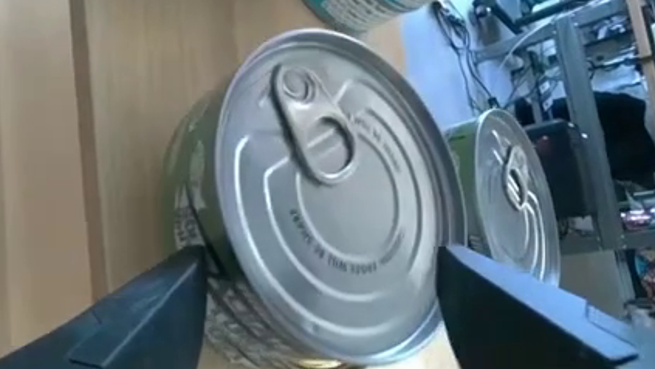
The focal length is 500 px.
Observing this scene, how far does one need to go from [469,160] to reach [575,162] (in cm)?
269.6

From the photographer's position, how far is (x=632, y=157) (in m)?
2.861

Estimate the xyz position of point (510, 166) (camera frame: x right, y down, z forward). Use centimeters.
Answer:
(7.7, -0.8, 22.0)

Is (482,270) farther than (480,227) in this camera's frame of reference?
No

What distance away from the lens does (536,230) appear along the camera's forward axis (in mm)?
225

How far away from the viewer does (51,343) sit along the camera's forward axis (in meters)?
0.062

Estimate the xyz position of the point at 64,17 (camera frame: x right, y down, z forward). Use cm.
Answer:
(-16.1, -10.2, 29.4)

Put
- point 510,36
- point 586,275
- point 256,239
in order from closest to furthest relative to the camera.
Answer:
point 256,239 → point 510,36 → point 586,275

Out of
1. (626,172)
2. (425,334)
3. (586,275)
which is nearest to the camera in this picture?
(425,334)

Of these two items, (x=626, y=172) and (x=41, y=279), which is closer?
(x=41, y=279)

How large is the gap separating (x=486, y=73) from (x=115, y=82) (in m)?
3.428

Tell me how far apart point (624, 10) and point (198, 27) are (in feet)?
10.896

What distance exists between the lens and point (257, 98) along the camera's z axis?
0.412ft

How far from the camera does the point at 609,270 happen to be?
4.629 metres

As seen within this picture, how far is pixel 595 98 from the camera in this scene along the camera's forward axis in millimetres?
2863

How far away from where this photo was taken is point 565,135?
263.2 cm

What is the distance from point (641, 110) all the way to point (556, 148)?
0.584 m

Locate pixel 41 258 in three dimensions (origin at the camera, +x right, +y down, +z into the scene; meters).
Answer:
(-0.154, 0.040, 0.259)

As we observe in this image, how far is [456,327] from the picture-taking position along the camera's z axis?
0.099m

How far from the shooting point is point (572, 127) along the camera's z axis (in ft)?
8.656

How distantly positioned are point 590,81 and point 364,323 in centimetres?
314.4

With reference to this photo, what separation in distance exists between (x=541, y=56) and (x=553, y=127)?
81.5 centimetres

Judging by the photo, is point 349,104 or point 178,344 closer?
point 178,344
